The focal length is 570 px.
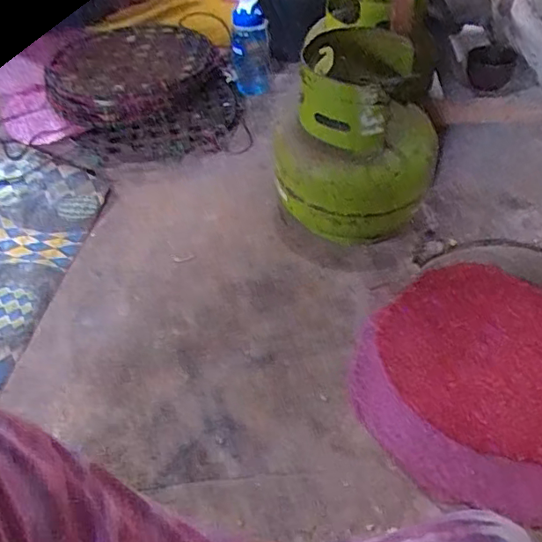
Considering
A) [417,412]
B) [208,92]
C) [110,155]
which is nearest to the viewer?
[417,412]

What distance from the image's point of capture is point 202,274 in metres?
0.901

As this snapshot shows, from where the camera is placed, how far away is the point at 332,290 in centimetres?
88.0

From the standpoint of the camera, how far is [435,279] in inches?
34.78

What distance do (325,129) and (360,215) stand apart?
143 millimetres

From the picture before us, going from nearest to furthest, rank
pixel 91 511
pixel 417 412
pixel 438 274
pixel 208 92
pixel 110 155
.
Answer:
pixel 91 511 < pixel 417 412 < pixel 438 274 < pixel 110 155 < pixel 208 92

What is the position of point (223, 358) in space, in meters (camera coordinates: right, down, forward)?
(-0.067, 0.122, 0.795)

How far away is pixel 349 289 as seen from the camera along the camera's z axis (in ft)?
2.902

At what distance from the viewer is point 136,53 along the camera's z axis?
1144 millimetres

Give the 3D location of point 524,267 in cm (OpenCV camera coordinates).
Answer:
(41.1, -0.5, 92.0)

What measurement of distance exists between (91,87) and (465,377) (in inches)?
32.28

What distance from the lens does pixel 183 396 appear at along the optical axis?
29.70 inches

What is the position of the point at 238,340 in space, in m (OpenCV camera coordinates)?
(-0.047, 0.100, 0.817)

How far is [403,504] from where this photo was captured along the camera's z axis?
661 mm

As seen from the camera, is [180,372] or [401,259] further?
[401,259]

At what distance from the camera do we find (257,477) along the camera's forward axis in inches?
27.05

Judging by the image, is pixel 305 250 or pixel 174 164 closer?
pixel 305 250

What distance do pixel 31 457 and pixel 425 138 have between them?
73.6 cm

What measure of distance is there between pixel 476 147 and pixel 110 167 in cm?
69.9

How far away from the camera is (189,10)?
1266mm

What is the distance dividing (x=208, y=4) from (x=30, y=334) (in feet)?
2.649

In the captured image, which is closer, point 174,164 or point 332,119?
point 332,119

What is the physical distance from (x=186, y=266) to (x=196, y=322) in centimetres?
10.5
